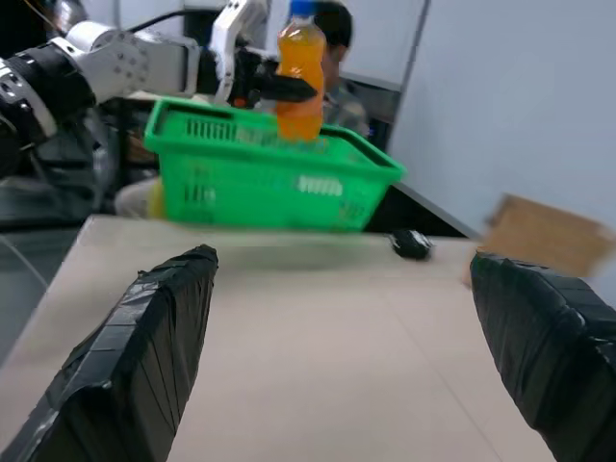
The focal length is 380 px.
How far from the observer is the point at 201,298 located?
0.298 ft

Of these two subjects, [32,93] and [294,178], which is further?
[294,178]

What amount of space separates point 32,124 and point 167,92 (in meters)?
0.129

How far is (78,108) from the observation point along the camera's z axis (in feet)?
1.083

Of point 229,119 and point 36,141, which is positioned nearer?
point 36,141

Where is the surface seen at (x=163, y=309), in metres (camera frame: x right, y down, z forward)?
(-0.025, 0.014, 0.067)

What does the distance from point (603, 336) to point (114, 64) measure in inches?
15.35

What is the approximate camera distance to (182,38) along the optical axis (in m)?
0.386

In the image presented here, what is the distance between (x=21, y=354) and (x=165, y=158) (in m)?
0.278

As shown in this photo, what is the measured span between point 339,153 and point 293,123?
312 millimetres

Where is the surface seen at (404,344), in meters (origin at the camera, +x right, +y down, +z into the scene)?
(0.108, 0.120, 0.407)

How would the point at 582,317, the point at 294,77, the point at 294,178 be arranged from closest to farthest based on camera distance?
1. the point at 582,317
2. the point at 294,77
3. the point at 294,178

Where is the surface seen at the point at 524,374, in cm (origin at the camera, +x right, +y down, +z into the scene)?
(4.4, 2.9, 7.6)

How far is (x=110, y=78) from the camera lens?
1.107ft

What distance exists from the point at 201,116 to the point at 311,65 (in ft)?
1.043

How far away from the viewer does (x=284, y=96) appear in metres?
0.442

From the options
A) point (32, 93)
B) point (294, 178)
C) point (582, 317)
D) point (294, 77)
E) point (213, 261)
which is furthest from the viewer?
point (294, 178)

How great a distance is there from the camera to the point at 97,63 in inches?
12.89

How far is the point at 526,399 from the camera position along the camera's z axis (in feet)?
0.250

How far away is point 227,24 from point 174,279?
14.87 inches

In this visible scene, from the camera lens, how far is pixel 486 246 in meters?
0.541

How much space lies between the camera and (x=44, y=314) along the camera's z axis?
362 mm

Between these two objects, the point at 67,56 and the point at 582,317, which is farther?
the point at 67,56
